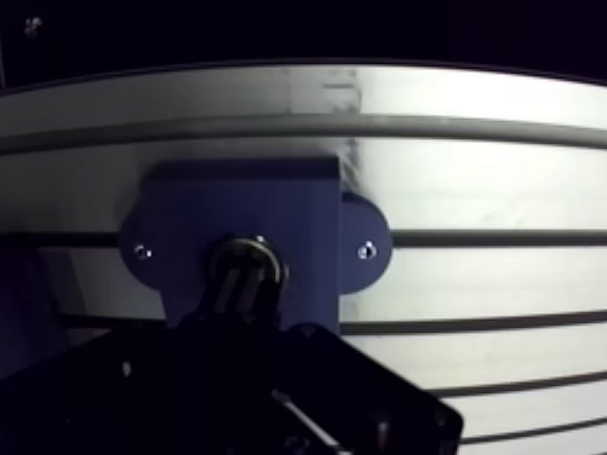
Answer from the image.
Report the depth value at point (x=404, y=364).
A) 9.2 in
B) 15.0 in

A

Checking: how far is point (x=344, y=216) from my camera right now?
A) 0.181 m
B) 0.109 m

A

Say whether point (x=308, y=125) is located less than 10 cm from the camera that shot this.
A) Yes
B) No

B

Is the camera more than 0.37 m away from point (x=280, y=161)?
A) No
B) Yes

A

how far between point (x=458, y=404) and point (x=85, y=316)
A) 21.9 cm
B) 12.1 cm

A

